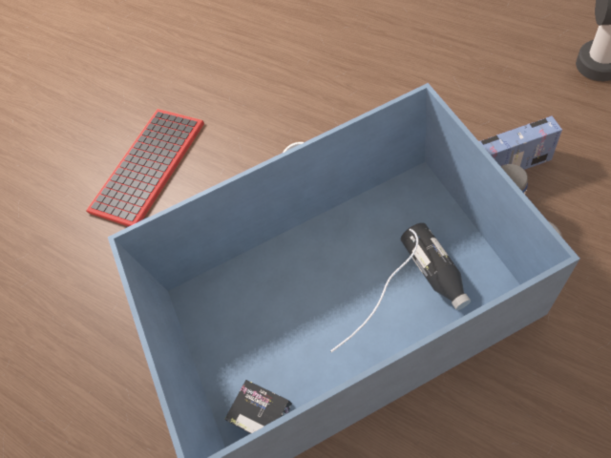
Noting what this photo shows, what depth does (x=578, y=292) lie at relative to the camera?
0.919 meters

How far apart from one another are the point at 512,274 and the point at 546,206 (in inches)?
6.55

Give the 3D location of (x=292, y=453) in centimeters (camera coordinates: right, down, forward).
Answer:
(-2.0, 35.6, 85.3)

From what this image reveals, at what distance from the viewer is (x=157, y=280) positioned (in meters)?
1.026

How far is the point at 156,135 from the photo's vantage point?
1.266 meters

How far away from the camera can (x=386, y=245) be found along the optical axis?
1031mm

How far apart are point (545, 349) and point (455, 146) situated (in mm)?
380

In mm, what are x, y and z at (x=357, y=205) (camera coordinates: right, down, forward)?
(106, -48, 1088)

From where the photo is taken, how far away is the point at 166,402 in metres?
0.736

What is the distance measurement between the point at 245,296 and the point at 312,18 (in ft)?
2.559

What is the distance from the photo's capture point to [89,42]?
4.936 ft

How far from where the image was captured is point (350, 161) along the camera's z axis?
3.279ft

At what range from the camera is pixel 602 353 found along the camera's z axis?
2.828 feet

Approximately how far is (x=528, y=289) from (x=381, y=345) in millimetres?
299

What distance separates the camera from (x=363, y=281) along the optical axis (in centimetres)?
100.4

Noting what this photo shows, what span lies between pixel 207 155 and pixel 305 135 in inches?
8.87

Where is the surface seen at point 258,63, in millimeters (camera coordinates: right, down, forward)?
(-117, -414, 1350)

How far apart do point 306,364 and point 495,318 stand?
0.345 metres
